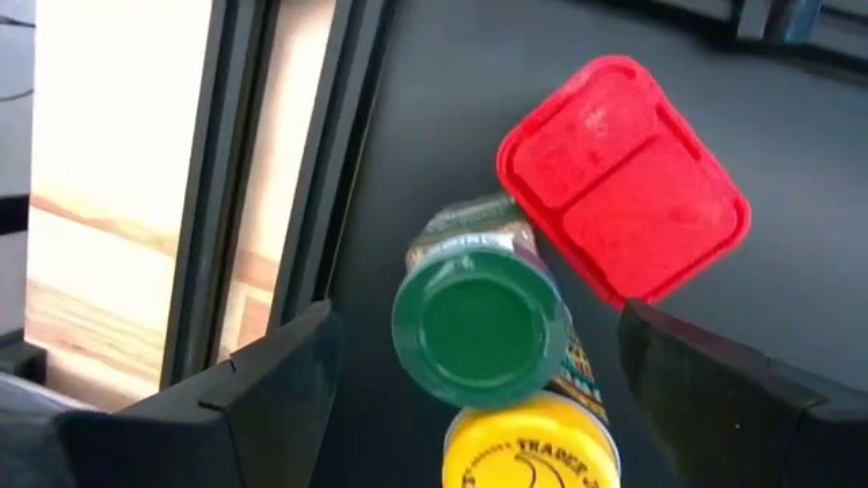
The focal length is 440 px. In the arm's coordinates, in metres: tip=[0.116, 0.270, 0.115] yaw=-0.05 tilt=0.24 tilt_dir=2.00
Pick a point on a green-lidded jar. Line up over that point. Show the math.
Green-lidded jar: at (478, 323)
Going straight down, the gripper lands at: (478, 323)
Offset right in the picture ≈ -0.001 m
Offset up in the picture ≈ 0.000 m
Picture right, in the arm's axes = (cos(yaw), sin(yaw)) = (cos(-0.05), sin(-0.05)) = (0.999, -0.050)
Picture up, in the arm's axes = (-sin(yaw), cos(yaw)) = (0.050, 0.999)
Move = offset right · picture right + offset up · picture up = -0.001 · (0.999, -0.050) + 0.000 · (0.050, 0.999) = (-0.001, 0.000) m
New position = tip + move = (0.116, 0.270) + (-0.001, 0.000) = (0.115, 0.270) m
Distance to move = √((-0.001)² + 0.000²) = 0.001 m
Already lined up (within 0.02 m)? 0.001 < 0.02, so yes
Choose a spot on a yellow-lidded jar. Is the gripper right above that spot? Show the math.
Yellow-lidded jar: at (533, 445)
Going straight down, the gripper lands at: (478, 323)
Offset right in the picture ≈ 0.015 m
Offset up in the picture ≈ -0.034 m
Picture right, in the arm's axes = (cos(yaw), sin(yaw)) = (cos(-0.05), sin(-0.05)) = (0.999, -0.050)
Picture up, in the arm's axes = (-sin(yaw), cos(yaw)) = (0.050, 0.999)
Move = offset right · picture right + offset up · picture up = 0.015 · (0.999, -0.050) + (-0.034) · (0.050, 0.999) = (0.013, -0.035) m
New position = tip + move = (0.116, 0.270) + (0.013, -0.035) = (0.129, 0.235) m
Distance to move = √(0.013² + (-0.035)²) = 0.037 m
Lined up (within 0.02 m)? 0.037 ≥ 0.02, so no
